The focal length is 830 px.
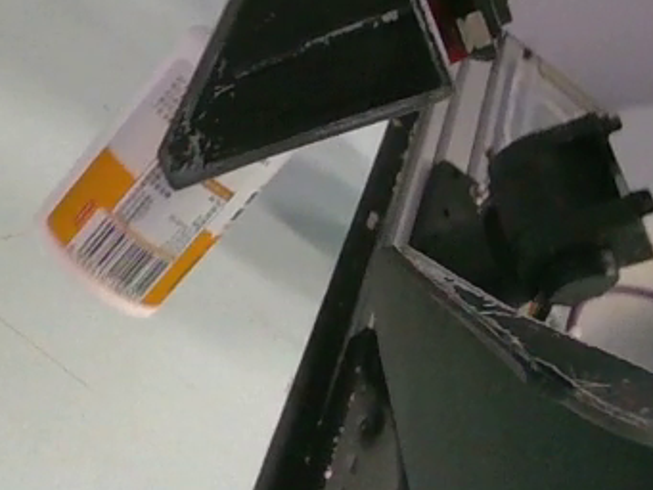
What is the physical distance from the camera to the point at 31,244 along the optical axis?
0.408 metres

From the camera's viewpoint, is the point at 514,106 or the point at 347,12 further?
the point at 514,106

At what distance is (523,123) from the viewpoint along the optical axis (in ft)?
2.381

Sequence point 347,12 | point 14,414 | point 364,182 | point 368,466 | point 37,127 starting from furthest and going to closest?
1. point 364,182
2. point 368,466
3. point 37,127
4. point 14,414
5. point 347,12

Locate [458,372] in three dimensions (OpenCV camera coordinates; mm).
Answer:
(16, 16, 112)

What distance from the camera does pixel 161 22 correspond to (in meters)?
0.532

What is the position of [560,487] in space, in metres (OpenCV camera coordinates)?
(0.021, 0.023, 0.086)

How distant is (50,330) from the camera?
0.395 meters

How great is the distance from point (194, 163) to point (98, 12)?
32.4cm

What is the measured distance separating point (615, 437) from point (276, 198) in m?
0.454

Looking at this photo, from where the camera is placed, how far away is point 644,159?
0.453 meters

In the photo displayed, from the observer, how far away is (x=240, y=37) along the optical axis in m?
0.212

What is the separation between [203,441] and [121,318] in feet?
0.244

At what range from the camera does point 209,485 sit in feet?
1.363

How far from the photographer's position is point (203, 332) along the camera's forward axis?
45.0cm

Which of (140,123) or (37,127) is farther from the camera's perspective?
(37,127)

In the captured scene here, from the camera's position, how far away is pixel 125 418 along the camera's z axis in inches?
15.80

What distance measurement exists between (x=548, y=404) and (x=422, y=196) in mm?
514

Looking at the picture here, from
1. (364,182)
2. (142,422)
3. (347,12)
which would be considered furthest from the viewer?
(364,182)

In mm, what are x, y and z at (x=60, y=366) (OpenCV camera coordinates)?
(-129, 60, 390)

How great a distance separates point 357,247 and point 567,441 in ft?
1.540

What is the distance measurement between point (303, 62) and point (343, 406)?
0.302 m

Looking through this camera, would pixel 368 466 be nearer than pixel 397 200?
Yes
